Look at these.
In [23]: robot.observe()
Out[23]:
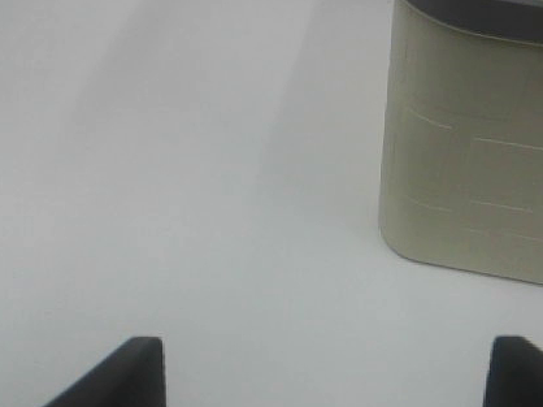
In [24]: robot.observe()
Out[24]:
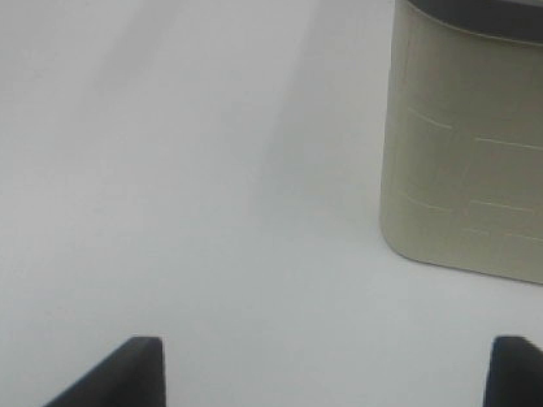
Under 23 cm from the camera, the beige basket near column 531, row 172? no
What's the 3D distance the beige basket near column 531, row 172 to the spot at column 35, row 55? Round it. approx. 40 cm
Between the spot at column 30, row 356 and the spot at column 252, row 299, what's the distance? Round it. approx. 13 cm
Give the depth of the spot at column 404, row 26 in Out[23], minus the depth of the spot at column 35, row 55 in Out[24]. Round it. -26 cm
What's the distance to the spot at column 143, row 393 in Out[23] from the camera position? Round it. approx. 11 cm
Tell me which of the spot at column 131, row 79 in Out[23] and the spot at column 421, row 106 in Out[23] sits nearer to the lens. the spot at column 421, row 106 in Out[23]
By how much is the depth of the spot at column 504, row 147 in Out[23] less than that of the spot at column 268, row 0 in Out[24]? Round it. 29 cm
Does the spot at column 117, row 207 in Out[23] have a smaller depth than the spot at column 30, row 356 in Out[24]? no
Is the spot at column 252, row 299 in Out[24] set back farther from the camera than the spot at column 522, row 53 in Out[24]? yes
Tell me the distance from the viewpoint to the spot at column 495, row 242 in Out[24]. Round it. approx. 36 cm
